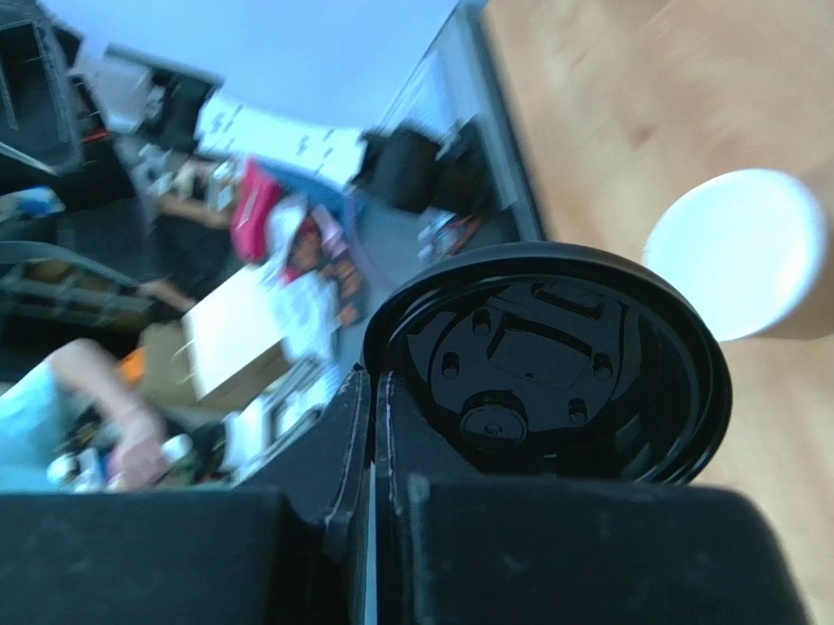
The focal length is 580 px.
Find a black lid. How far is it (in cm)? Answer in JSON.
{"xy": [554, 355], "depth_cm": 14.7}
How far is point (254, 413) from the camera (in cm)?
122.0
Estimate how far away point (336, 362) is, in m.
0.961
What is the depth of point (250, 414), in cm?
122.7
